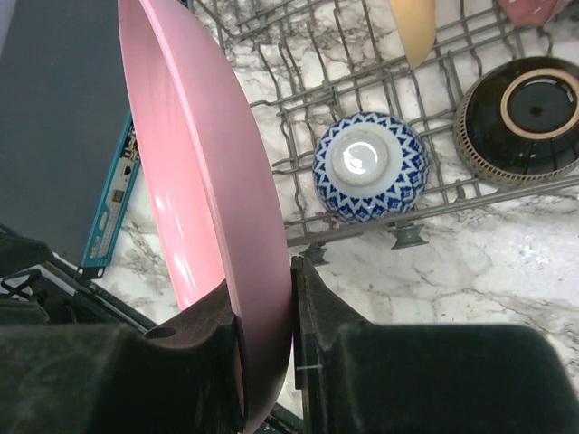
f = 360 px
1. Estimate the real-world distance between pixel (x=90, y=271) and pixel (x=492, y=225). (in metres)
~0.482 m.
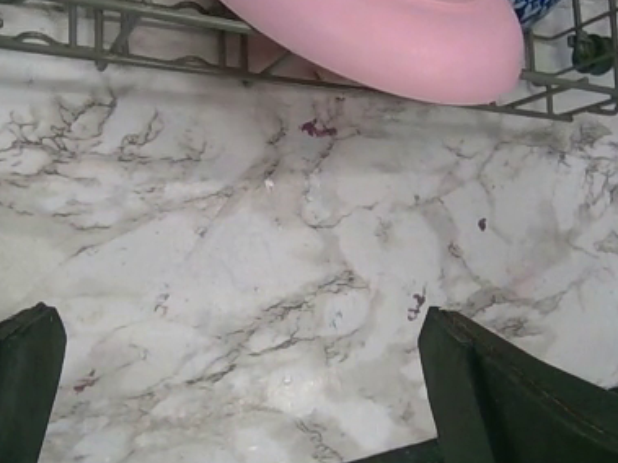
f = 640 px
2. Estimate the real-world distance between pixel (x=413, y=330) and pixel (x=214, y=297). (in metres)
~0.143 m.
